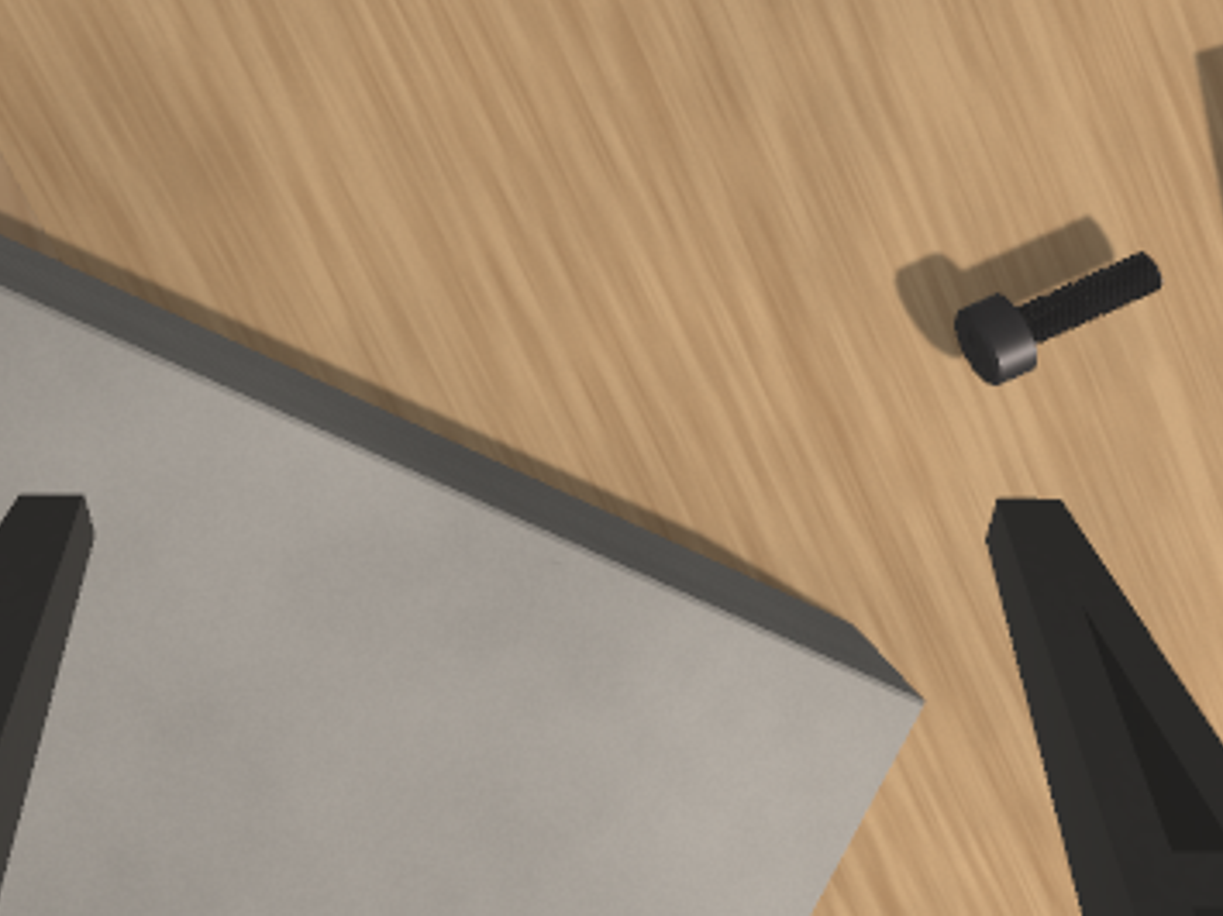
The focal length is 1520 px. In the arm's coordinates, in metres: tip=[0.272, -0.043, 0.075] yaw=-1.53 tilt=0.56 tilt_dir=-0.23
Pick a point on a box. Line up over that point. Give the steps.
Box: at (239, 628)
Where the gripper would land: (386, 214)
Error right in the image: about -0.025 m
Error up in the image: about -0.059 m
Image right, in the arm's axes = (cos(yaw), sin(yaw)) = (cos(-1.53), sin(-1.53)) = (0.041, -0.999)
Image up, in the arm's axes = (-sin(yaw), cos(yaw)) = (0.999, 0.041)
Move = error right * image right + error up * image up = -0.025 * (0.041, -0.999) + (-0.059) * (0.999, 0.041) = (-0.060, 0.023) m
New position = tip + move = (0.272, -0.043) + (-0.060, 0.023) = (0.212, -0.020) m
Distance to move = sqrt((-0.060)^2 + 0.023^2) = 0.064 m
Already lined up (within 0.02 m)? 0.064 >= 0.02, so no
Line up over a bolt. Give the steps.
Bolt: at (1045, 318)
Where the gripper would land: (386, 214)
Error right in the image: about 0.116 m
Error up in the image: about -0.020 m
Image right, in the arm's axes = (cos(yaw), sin(yaw)) = (cos(-1.53), sin(-1.53)) = (0.041, -0.999)
Image up, in the arm's axes = (-sin(yaw), cos(yaw)) = (0.999, 0.041)
Move = error right * image right + error up * image up = 0.116 * (0.041, -0.999) + (-0.020) * (0.999, 0.041) = (-0.015, -0.117) m
New position = tip + move = (0.272, -0.043) + (-0.015, -0.117) = (0.257, -0.160) m
Distance to move = sqrt((-0.015)^2 + (-0.117)^2) = 0.118 m
Already lined up (within 0.02 m)? 0.118 >= 0.02, so no
